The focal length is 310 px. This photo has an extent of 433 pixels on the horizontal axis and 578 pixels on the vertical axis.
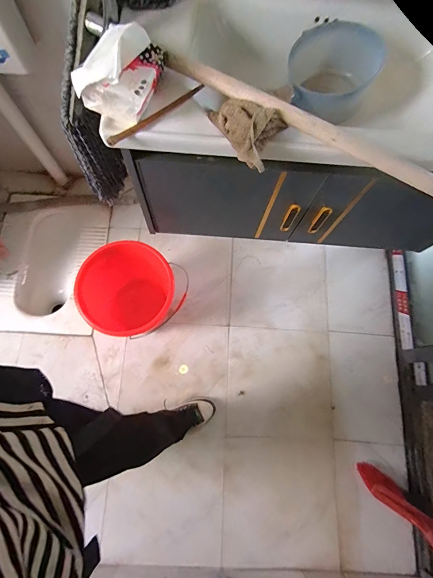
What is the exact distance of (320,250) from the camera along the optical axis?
51.25 inches

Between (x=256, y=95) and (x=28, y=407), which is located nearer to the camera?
(x=28, y=407)

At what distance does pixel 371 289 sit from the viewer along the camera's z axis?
1.362 metres

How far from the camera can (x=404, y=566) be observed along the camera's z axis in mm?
1030

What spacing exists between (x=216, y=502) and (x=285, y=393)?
1.467ft

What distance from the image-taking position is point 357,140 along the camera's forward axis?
483 millimetres

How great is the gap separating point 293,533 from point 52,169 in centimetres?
164.8

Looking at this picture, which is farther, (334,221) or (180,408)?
(180,408)

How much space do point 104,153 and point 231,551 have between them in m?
1.278

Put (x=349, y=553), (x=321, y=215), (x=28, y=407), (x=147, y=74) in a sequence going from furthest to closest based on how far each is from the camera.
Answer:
(x=349, y=553) → (x=321, y=215) → (x=147, y=74) → (x=28, y=407)

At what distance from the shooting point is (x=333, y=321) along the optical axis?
4.247 ft

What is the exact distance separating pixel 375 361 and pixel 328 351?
19.7 centimetres

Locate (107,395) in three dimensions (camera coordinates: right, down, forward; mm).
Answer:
(-407, 398, 1136)

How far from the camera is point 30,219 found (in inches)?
53.10

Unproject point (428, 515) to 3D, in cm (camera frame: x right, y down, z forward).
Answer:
(67.0, 71.5, 97.8)

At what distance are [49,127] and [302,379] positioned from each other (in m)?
1.310

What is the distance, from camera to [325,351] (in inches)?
48.41

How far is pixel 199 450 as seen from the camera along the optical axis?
1.118 meters

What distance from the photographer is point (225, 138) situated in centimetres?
50.1

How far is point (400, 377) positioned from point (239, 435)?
674mm

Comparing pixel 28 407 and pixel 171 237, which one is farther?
pixel 171 237

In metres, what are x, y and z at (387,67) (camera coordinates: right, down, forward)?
(0.363, -0.470, 0.658)

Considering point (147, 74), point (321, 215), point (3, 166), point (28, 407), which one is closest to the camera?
point (28, 407)
